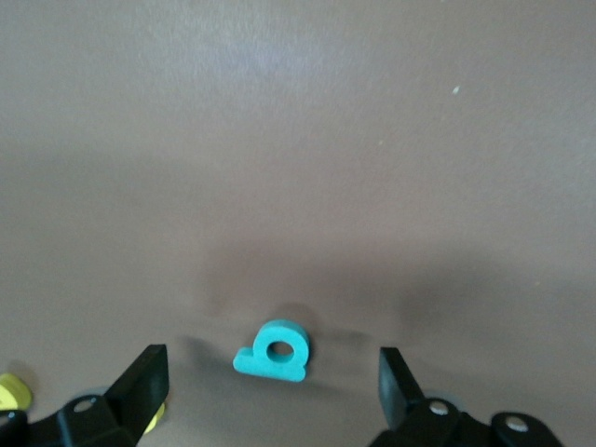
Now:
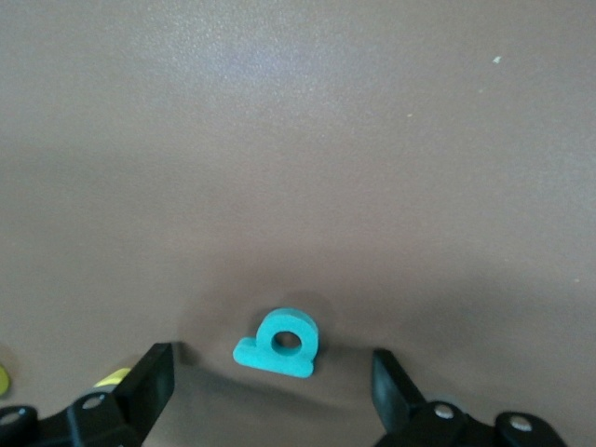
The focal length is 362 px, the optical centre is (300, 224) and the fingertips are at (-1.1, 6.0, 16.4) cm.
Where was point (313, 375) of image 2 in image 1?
[306, 378]
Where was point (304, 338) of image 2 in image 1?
[296, 347]
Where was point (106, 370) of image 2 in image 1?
[115, 376]
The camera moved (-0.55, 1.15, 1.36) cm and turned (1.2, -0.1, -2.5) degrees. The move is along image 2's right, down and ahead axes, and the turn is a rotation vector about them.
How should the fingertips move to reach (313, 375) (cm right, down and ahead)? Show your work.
Same point in image 1: (306, 378)
Lens distortion: small
Without the rotation = (306, 378) rotated by (-1.2, 0.1, 2.5) degrees = (300, 387)
Disparity in x = 300 - 313 = -13 px
Pixels from centre = 300 - 300 = 0 px
Depth = (focal length · move right - pixels from centre · move ahead) / disparity = (362 · (-0.55) - 0 · 1.36) / (-13) = (-199.1 - 0) / (-13) = -199.1 / (-13) = 15.3 cm
Right of the camera = (x - centre x) · depth / focal length = (313 - 300) · 15.3 / 362 = 0.5 cm
Down from the camera = (y - centre y) · depth / focal length = (375 - 224) · 15.3 / 362 = 6.4 cm
From the fingertips = (right, down, depth) - fingertips = (0.5, 6.4, 15.3) - (-1.1, 6.0, 16.4) = (1.6, 0.4, -1.1) cm
If I closed now, would that point be between the fingertips? yes
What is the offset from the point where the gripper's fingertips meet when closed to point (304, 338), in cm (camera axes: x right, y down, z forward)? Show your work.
Same point in image 1: (296, 347)
Lens distortion: small
Without the rotation = (296, 347) rotated by (-1.2, 0.1, 2.5) degrees = (291, 355)
Disparity in y = 355 - 338 = 17 px
Pixels from centre = 355 - 224 = 131 px
Depth = (focal length · move down - pixels from centre · move ahead) / disparity = (362 · 1.15 - 131 · 1.36) / 17 = (416.3 - 178.16) / 17 = 238.14 / 17 = 14.0 cm
Right of the camera = (x - centre x) · depth / focal length = (304 - 300) · 14.0 / 362 = 0.2 cm
Down from the camera = (y - centre y) · depth / focal length = (338 - 224) · 14.0 / 362 = 4.4 cm
From the fingertips = (right, down, depth) - fingertips = (0.2, 4.4, 14.0) - (-1.1, 6.0, 16.4) = (1.3, -1.6, -2.4) cm
If I closed now, would that point be between the fingertips? no
